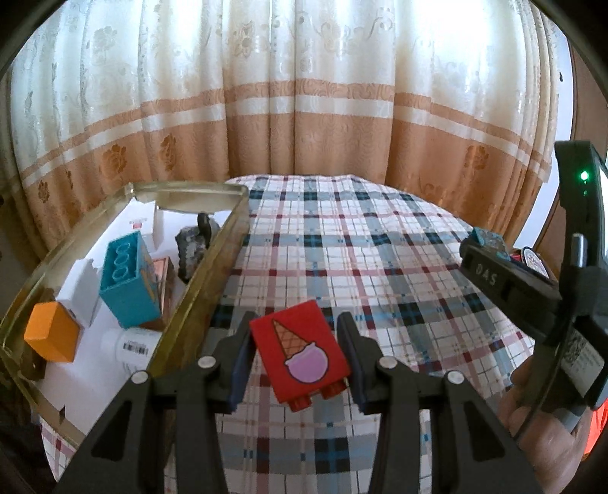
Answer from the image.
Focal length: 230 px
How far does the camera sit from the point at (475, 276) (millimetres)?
The point at (475, 276) sits about 105 millimetres away.
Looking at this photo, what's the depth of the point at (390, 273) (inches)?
Roughly 8.9 inches from the viewpoint.
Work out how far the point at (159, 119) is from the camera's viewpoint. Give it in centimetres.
Around 33.3 centimetres.
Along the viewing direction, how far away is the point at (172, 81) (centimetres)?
Approximately 33.2 centimetres.
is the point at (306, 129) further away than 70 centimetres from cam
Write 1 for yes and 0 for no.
0
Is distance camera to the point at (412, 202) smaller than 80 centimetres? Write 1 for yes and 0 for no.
1
